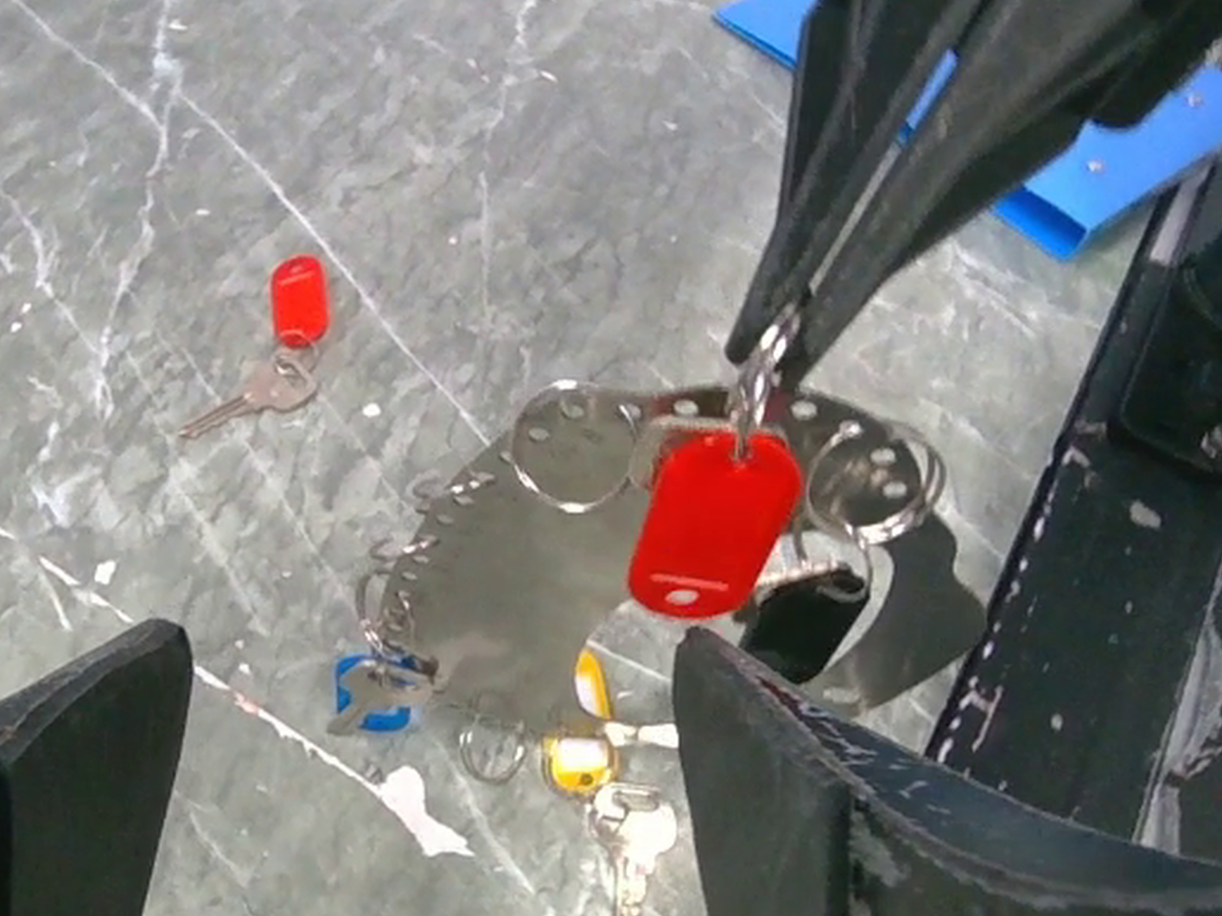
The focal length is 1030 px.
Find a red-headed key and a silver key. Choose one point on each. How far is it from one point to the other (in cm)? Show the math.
Red-headed key: pixel (720, 513), depth ≈ 16.7 cm
Silver key: pixel (637, 829), depth ≈ 30.5 cm
Gap across the image ≈ 9.4 cm
Depth gap = 30.5 − 16.7 = 13.8 cm
Distance = √(gap across the image² + depth gap²) = √(9.4² + 13.8²) = 16.7 cm
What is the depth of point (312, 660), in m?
0.329
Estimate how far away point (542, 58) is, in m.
0.513
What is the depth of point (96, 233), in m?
0.429
